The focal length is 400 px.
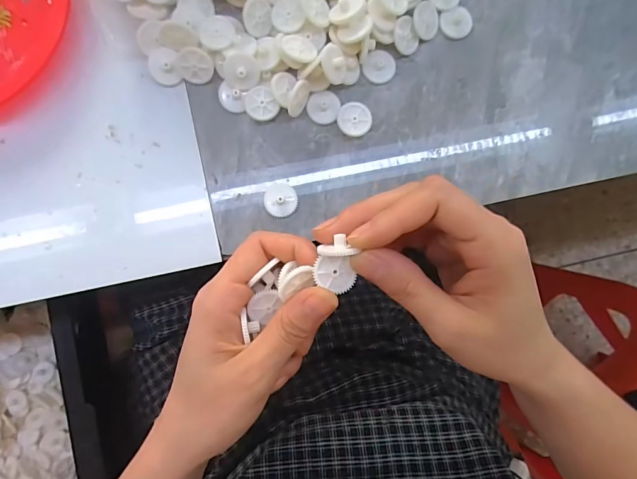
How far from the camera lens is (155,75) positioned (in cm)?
24.8

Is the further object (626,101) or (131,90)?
(626,101)

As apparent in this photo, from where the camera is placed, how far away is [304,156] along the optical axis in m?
0.258

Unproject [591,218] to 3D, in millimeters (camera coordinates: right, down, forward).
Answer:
(757, -58, 1104)

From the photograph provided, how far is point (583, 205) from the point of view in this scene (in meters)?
1.080

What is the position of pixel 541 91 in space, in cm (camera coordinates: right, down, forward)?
(15.1, -10.1, 27.1)

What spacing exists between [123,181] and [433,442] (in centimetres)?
28.5

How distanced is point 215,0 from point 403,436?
12.85 inches

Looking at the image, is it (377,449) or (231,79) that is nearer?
(231,79)

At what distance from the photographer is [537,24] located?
0.272 metres

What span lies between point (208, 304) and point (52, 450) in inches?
13.58

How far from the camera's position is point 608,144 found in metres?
0.276

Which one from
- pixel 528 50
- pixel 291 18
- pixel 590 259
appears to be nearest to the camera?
pixel 291 18

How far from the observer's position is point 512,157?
0.267 metres

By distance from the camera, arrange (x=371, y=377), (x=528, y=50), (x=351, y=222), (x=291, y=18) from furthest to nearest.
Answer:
1. (x=371, y=377)
2. (x=528, y=50)
3. (x=291, y=18)
4. (x=351, y=222)

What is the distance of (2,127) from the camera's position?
24.5 centimetres

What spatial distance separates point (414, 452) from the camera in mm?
293

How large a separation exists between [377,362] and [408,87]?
23.8cm

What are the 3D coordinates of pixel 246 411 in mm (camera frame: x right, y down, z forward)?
(-36, 85, 197)

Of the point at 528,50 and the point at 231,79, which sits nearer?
the point at 231,79

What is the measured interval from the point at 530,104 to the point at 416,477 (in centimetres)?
27.2

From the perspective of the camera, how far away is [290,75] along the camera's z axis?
0.824ft

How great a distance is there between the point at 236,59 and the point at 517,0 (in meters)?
0.195
